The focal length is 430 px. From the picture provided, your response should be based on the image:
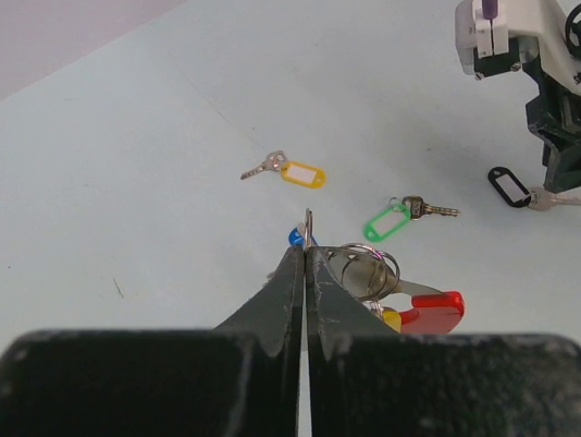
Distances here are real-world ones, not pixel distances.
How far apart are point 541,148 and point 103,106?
1.692 feet

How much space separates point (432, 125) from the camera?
0.437 meters

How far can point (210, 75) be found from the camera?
1.784 feet

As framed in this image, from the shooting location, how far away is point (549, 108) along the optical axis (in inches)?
9.39

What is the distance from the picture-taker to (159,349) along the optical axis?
3.5 centimetres

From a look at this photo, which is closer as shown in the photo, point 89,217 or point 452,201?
point 452,201

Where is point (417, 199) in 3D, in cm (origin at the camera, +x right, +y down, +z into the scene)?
(11.9, -1.8, 39.5)

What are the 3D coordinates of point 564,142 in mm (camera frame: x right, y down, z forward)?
(180, -50, 268)

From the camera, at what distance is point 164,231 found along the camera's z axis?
1.431 feet

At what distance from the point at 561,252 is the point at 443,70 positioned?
24.0 centimetres

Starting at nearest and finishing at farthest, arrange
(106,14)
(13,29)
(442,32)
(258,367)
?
(258,367), (442,32), (13,29), (106,14)

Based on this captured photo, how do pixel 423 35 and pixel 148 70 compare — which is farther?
pixel 148 70

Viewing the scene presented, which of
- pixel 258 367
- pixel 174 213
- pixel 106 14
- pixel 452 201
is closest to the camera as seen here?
pixel 258 367

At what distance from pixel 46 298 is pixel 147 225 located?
11.6 cm

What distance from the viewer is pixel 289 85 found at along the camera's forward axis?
0.507m

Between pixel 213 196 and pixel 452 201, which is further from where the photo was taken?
pixel 213 196

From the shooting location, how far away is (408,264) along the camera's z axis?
0.369 m

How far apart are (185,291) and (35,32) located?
43.2 cm

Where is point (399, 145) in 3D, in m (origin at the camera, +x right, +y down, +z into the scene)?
(0.113, -0.075, 0.433)

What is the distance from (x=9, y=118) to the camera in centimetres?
57.7

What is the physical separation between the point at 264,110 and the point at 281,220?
0.498 ft

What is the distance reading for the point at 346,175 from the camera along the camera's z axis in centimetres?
42.7

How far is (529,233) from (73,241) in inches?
17.51
